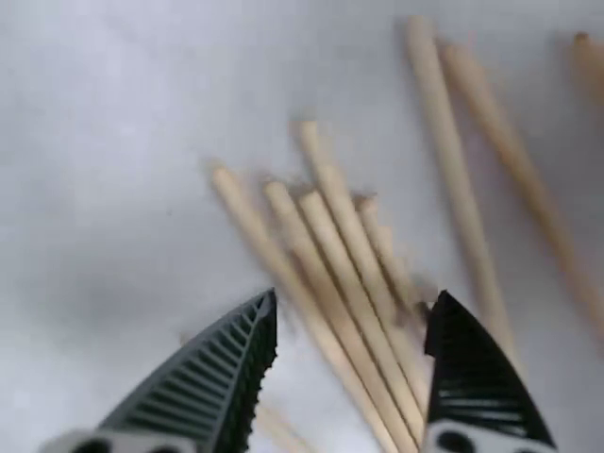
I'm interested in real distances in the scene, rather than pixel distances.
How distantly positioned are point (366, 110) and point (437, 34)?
2.3 cm

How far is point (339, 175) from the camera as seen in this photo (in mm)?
112

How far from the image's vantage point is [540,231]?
11.7cm

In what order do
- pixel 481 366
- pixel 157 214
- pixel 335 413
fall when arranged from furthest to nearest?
pixel 335 413, pixel 157 214, pixel 481 366

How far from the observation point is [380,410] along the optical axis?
13.8 cm

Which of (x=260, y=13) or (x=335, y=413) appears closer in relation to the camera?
(x=260, y=13)

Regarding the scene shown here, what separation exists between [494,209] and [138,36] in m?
0.101

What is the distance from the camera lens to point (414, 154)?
111mm

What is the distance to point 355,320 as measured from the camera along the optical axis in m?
0.127

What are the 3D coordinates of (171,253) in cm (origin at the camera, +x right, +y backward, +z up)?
(-3.7, -12.1, -0.8)

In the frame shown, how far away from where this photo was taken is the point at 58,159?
0.113m

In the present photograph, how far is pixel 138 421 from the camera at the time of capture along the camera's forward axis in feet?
0.264

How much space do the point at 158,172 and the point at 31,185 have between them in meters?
0.035

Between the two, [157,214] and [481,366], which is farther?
[157,214]

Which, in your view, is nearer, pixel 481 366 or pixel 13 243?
pixel 481 366

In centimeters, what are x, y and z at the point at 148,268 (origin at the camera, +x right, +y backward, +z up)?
(-4.4, -12.3, -1.2)

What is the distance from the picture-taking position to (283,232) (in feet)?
0.386

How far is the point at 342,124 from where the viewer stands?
0.355 feet

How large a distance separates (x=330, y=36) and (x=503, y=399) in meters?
0.087

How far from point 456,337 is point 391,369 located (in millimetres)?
37

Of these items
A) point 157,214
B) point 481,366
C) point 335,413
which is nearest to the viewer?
point 481,366

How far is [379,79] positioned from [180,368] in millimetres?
82

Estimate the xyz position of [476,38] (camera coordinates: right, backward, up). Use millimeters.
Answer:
(41, -101, 44)
